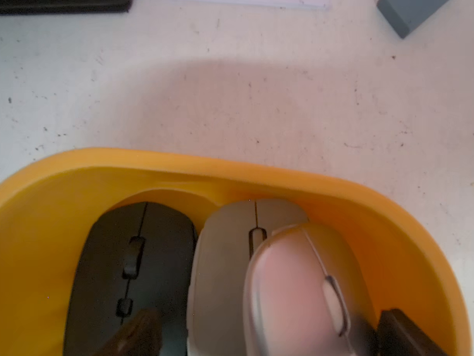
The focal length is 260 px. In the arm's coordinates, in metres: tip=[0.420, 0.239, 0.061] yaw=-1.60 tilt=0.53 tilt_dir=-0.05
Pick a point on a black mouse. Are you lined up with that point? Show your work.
Black mouse: at (134, 266)
Where the gripper would land: (274, 278)
Gap right in the picture ≈ -0.059 m
Gap up in the picture ≈ 0.015 m
Picture right, in the arm's axes = (cos(yaw), sin(yaw)) = (cos(-1.60), sin(-1.60)) = (-0.029, -1.000)
Picture up, in the arm's axes = (-sin(yaw), cos(yaw)) = (1.000, -0.029)
Move = gap right × picture right + gap up × picture up = -0.059 × (-0.029, -1.000) + 0.015 × (1.000, -0.029) = (0.017, 0.059) m
Goal = tip + move = (0.420, 0.239) + (0.017, 0.059) = (0.437, 0.298) m
Distance to move = √(0.017² + 0.059²) = 0.061 m
Lined up (within 0.02 m)? 0.061 ≥ 0.02, so no
